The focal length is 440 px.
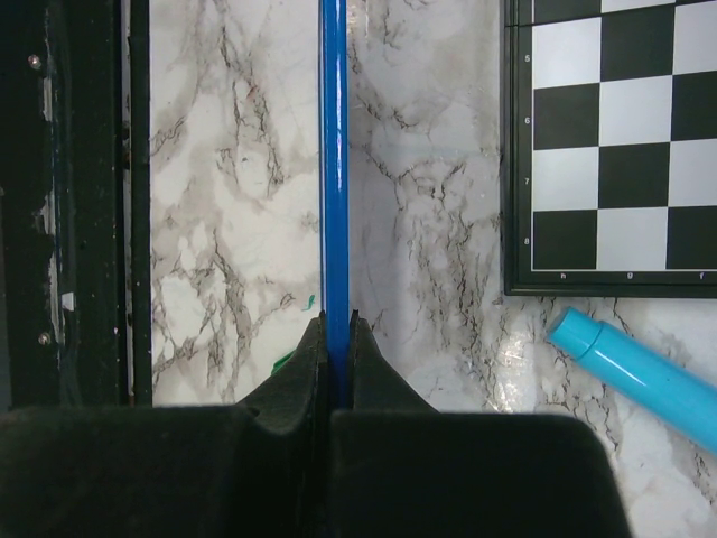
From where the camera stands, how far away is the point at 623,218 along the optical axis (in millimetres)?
248

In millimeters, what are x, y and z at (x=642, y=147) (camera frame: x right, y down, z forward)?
(157, -69, 243)

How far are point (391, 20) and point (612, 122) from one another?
155 millimetres

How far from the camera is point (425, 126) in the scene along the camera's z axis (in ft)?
0.964

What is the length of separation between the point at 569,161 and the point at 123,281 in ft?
1.171

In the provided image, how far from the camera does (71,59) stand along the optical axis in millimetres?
364

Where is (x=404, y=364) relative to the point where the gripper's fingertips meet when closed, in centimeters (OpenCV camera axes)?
(3.7, 4.7, 16.3)

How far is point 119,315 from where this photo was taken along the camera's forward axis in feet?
1.243

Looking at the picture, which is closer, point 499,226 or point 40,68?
point 499,226

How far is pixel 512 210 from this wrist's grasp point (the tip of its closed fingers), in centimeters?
16.2

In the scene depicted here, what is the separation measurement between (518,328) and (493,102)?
0.148 meters

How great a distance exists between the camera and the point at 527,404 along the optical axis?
0.292m

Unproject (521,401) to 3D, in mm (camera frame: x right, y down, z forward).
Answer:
(107, 87, 293)

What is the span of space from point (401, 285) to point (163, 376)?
21.9 centimetres

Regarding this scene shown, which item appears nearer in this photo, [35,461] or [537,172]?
[35,461]

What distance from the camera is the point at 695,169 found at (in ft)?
0.777

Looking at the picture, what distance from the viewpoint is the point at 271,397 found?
0.274 feet

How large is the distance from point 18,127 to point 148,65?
0.140 m

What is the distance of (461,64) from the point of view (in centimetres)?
28.4

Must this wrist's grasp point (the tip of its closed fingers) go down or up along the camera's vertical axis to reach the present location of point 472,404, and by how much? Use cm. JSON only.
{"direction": "down", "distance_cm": 7.2}

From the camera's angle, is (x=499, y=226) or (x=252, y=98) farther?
(x=252, y=98)

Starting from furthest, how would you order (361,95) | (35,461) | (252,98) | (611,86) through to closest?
(252,98)
(361,95)
(611,86)
(35,461)

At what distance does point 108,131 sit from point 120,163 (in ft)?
0.088

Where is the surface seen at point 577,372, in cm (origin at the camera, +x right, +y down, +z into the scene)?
(13.9, 6.5, 28.2)

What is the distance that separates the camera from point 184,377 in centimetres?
36.2

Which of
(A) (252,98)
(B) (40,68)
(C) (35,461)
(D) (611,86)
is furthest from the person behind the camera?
(B) (40,68)

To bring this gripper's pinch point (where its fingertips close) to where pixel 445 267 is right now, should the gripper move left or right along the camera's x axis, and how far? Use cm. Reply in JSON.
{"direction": "right", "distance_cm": 6.3}
